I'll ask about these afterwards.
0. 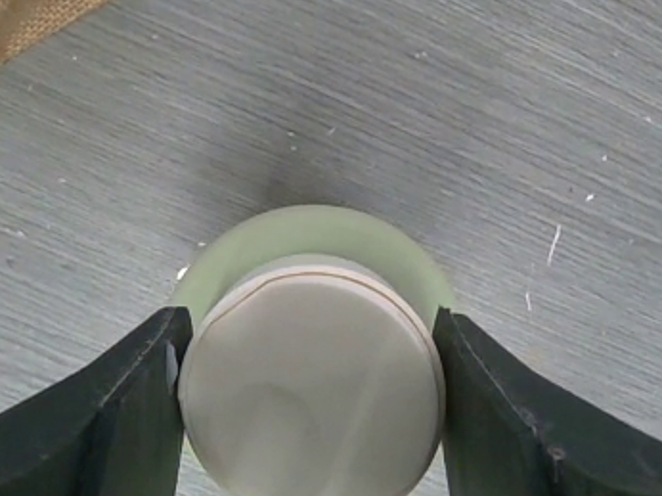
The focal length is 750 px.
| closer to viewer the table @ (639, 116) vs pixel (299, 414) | pixel (299, 414) |
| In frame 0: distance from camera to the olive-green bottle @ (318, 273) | 12.9 cm |
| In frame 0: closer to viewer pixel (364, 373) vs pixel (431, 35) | pixel (364, 373) |
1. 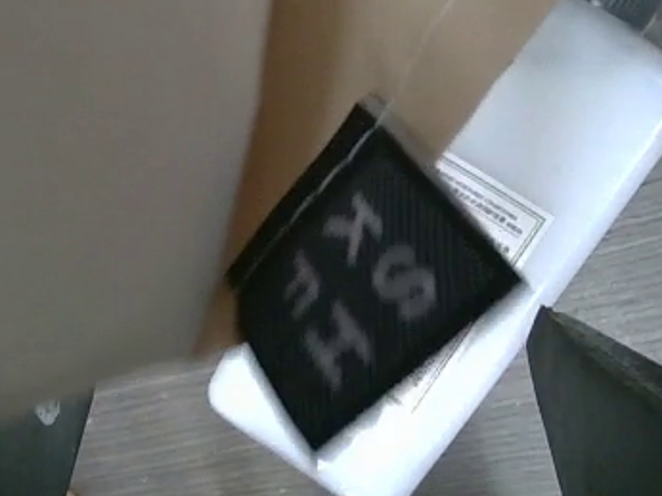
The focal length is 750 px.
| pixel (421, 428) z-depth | 22.4 cm |
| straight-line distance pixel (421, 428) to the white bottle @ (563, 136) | 9.4 cm |
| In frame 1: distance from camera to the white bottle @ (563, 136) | 18.8 cm |
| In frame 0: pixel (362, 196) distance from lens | 31.2 cm |
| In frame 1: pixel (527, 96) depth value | 18.7 cm |
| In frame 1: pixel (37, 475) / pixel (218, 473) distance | 19.9 cm |
